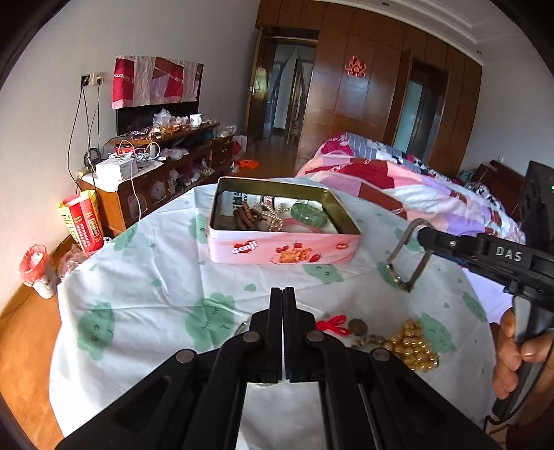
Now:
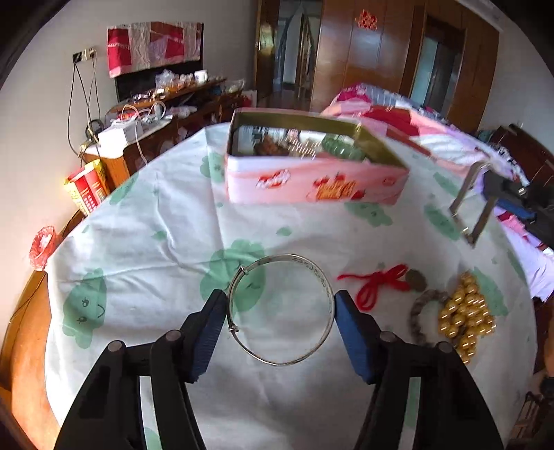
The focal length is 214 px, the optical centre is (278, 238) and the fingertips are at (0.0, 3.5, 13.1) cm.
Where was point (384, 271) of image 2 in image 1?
[327, 320]
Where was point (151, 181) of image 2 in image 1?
[149, 235]
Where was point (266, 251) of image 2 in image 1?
[235, 302]
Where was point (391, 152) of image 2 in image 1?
[349, 218]
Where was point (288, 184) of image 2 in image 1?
[256, 250]
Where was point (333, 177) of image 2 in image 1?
[292, 245]
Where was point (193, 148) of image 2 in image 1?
[183, 208]
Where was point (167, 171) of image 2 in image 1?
[162, 228]
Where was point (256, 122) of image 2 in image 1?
[237, 188]
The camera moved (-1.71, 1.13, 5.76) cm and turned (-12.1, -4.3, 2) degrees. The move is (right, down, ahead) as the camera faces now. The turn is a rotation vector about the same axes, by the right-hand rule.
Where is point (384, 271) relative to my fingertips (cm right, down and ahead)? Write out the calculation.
In image 1: (327, 320)
Lens distortion: too large to triangulate
Depth ≈ 15.8 cm
Right of the camera ≈ 8.7 cm
Down from the camera ≈ 2.7 cm
Offset = (right, down, depth) - fingertips = (8.7, 2.7, 15.8) - (0.0, 3.5, 13.1) = (8.7, -0.8, 2.7) cm
Between the fingers? no
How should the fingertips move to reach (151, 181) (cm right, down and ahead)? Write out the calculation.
In image 1: (149, 235)
Lens distortion: too large to triangulate
Depth ≈ 20.4 cm
Right of the camera ≈ -14.4 cm
Down from the camera ≈ -6.5 cm
Offset = (right, down, depth) - fingertips = (-14.4, -6.5, 20.4) - (0.0, 3.5, 13.1) = (-14.4, -10.0, 7.3) cm
Between the fingers? no
